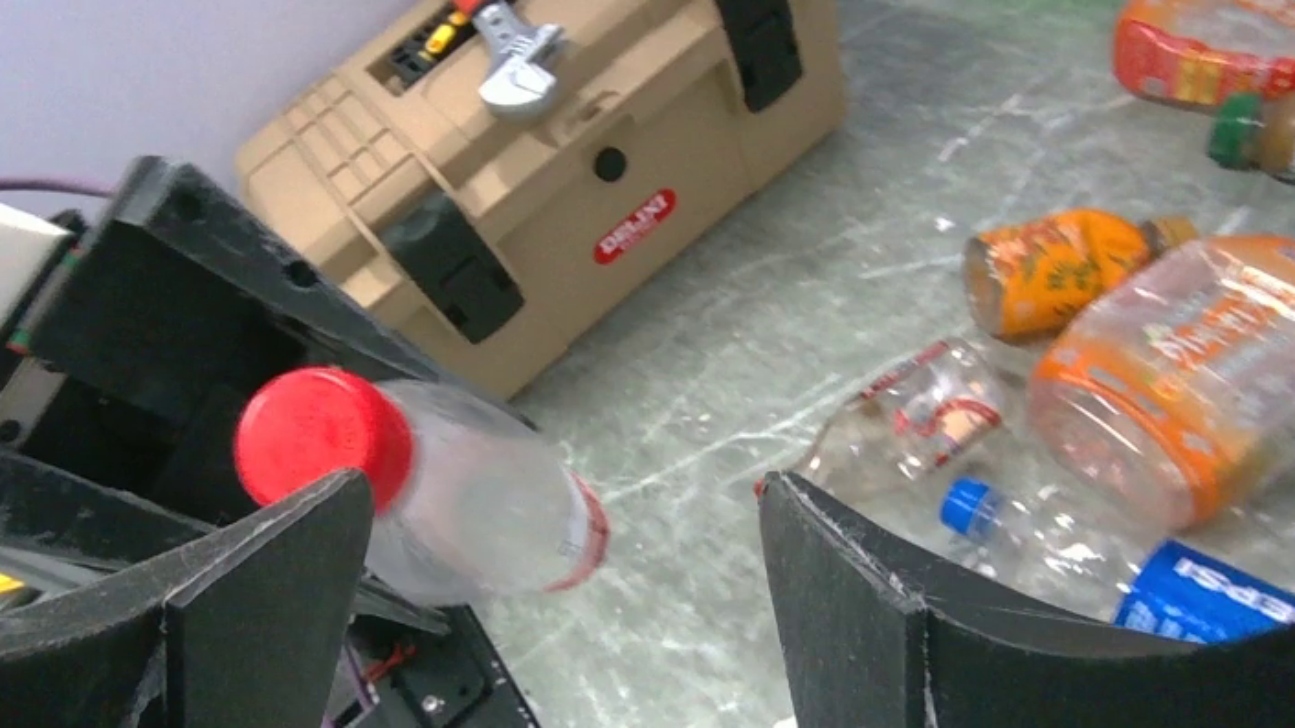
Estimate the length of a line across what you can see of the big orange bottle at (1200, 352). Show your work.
Physical size ≈ 11.8 cm
Endpoints: (1142, 269), (1282, 469)
Apparent size = sqrt((1282 - 1142)^2 + (469 - 269)^2) = 244 px
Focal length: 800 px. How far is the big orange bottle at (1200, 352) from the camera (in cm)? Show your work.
Distance = focal length * physical size / apparent size = 800 * 11.8 / 244 = 38.7 cm
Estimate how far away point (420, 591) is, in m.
0.204
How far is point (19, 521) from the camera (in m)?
0.182
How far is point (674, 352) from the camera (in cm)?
60.6
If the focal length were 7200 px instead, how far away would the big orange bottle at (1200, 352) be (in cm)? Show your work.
Distance = focal length * physical size / apparent size = 7200 * 11.8 / 244 = 348.2 cm
